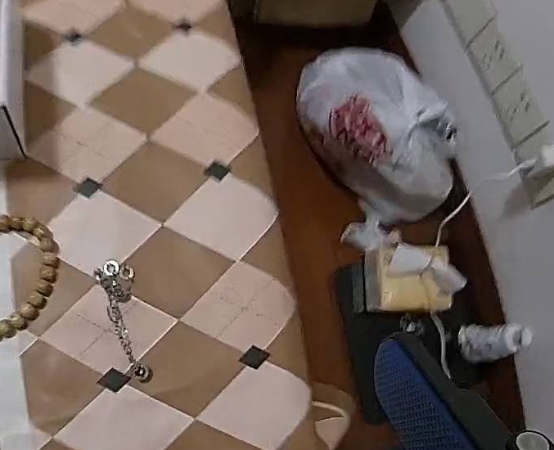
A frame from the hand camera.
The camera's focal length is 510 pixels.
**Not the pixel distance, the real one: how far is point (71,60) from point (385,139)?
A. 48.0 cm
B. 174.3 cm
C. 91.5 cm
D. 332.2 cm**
A

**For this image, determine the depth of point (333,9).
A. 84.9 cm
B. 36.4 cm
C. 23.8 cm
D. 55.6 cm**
A

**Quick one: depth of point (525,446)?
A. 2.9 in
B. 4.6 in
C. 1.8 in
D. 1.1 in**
A

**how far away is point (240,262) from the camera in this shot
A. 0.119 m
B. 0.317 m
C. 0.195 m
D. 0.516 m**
B

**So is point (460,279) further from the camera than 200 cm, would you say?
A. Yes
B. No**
B

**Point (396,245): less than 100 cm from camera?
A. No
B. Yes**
B

